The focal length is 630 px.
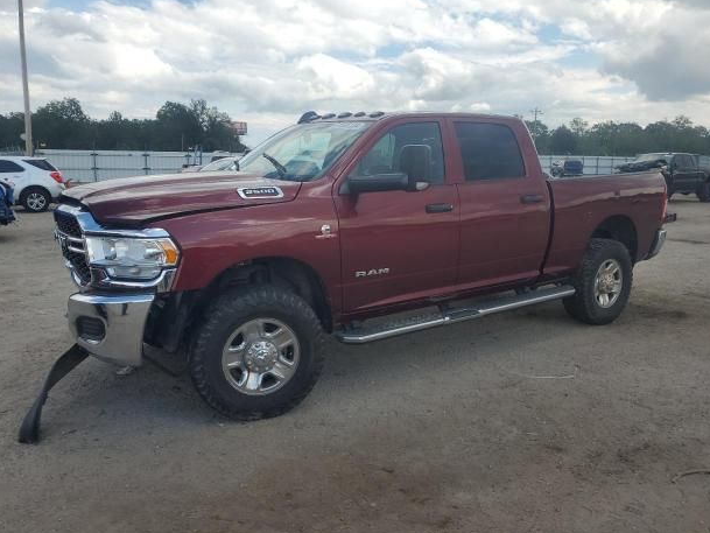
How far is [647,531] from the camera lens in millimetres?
2914

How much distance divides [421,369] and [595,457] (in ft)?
5.59

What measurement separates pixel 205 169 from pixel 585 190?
135 inches

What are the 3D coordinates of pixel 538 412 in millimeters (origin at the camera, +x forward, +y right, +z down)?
(4226, 1216, 968)

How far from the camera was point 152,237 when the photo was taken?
3.62 metres

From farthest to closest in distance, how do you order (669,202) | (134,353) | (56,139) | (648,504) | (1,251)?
(56,139)
(669,202)
(1,251)
(134,353)
(648,504)

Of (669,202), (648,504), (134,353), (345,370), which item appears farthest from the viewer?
(669,202)

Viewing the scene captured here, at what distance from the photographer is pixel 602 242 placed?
6110 mm

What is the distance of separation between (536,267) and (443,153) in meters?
1.46

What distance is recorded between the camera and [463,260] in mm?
5015

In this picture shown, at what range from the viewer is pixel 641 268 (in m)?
9.37

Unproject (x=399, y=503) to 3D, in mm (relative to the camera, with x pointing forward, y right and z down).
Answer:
(3139, 219, 1171)

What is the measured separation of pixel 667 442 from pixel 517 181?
2415 millimetres

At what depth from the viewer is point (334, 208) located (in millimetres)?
4262

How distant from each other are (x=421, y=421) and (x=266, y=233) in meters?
1.56

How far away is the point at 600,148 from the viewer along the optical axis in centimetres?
8024

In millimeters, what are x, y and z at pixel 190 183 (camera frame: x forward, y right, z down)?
(4180, -1084, -546)

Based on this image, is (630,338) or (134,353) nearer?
(134,353)

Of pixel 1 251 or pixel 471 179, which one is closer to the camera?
pixel 471 179

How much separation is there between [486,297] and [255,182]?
9.66ft

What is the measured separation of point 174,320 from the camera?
154 inches

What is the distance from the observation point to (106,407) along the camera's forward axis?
4292 millimetres

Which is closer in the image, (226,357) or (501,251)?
(226,357)
